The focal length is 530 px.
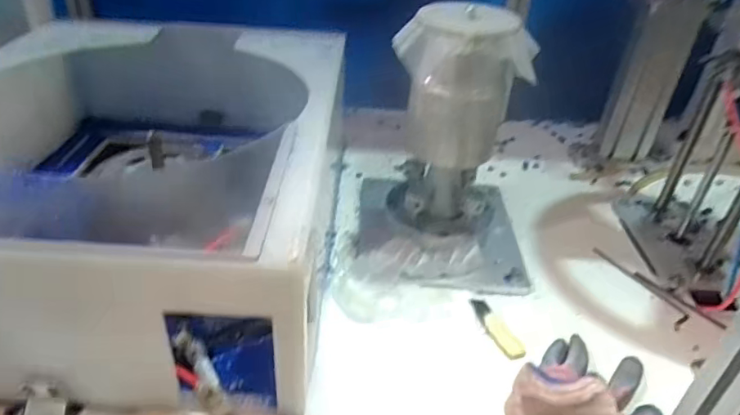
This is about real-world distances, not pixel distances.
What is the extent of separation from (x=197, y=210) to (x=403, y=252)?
295mm

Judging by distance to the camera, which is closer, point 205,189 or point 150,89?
point 205,189

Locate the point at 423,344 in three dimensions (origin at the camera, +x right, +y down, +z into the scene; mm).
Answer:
(56, 145, 562)

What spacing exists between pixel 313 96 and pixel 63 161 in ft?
1.475

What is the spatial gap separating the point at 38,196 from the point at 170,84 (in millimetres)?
494

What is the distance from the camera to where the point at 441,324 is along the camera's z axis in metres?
0.582

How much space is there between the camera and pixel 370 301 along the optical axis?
589mm

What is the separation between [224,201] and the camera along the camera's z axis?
2.414 ft

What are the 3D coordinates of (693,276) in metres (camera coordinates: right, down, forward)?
(0.405, 0.086, 0.671)

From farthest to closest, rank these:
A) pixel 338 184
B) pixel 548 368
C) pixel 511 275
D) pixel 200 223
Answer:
pixel 338 184
pixel 200 223
pixel 511 275
pixel 548 368

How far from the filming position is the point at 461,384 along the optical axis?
53.0 cm

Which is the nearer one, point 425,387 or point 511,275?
point 425,387

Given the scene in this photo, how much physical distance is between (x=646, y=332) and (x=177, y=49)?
0.770 metres

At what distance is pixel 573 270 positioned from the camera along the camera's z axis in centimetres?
68.1

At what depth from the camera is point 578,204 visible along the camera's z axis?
80.7 cm

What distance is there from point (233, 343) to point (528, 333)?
31.8 cm

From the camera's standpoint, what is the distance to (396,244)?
0.631 metres

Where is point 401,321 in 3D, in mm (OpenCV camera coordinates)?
(34, 124, 576)

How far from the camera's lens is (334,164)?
85.8 centimetres

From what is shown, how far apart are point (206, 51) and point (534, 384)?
2.191ft

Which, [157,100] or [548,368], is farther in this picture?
[157,100]

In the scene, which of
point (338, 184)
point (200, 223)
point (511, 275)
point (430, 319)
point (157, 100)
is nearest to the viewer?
point (430, 319)

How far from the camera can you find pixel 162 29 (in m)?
0.807
